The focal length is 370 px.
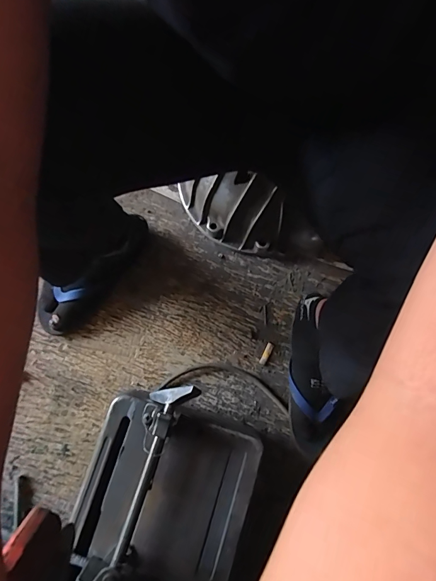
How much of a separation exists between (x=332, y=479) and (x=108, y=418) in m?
0.50

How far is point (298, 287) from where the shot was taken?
70.6 centimetres

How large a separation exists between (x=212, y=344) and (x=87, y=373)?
0.743 ft

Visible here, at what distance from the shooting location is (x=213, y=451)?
580 millimetres

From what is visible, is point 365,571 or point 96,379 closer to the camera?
point 365,571

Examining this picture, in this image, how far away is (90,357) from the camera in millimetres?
666

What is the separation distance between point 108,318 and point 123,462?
248 mm

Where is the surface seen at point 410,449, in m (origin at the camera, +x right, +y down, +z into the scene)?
(0.066, 0.055, 0.127)

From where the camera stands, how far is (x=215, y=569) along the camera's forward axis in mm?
540

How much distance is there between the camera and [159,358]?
2.195ft

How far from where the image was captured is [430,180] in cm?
35.9

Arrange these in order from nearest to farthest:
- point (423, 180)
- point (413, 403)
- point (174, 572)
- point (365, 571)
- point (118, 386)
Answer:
1. point (365, 571)
2. point (413, 403)
3. point (423, 180)
4. point (174, 572)
5. point (118, 386)

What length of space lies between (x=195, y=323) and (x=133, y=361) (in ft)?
0.42

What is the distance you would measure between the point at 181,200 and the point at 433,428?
0.65 meters

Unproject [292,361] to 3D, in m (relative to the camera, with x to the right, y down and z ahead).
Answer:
(0.127, 0.121, 0.633)

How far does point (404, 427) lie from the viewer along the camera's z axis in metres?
0.13

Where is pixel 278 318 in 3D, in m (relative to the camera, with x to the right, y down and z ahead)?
(0.114, 0.052, 0.694)

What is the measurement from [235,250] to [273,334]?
0.579ft

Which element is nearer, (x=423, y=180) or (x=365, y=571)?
(x=365, y=571)

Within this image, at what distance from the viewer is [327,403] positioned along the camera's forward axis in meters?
0.62

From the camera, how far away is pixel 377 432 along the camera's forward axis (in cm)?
13.8

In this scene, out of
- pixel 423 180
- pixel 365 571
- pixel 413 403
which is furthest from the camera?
pixel 423 180

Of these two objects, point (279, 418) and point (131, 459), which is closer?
point (131, 459)
